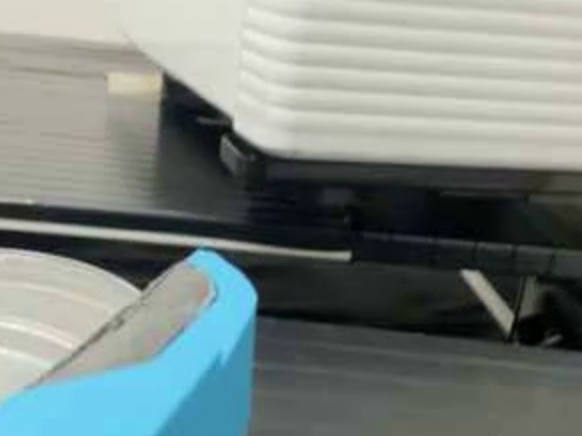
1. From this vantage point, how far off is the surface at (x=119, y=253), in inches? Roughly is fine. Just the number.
15
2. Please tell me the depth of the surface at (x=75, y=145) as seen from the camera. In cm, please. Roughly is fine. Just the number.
47
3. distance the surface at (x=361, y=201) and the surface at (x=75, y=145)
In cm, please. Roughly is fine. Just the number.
16
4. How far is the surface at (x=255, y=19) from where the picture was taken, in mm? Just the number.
305
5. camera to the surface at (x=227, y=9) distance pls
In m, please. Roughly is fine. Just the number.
0.35
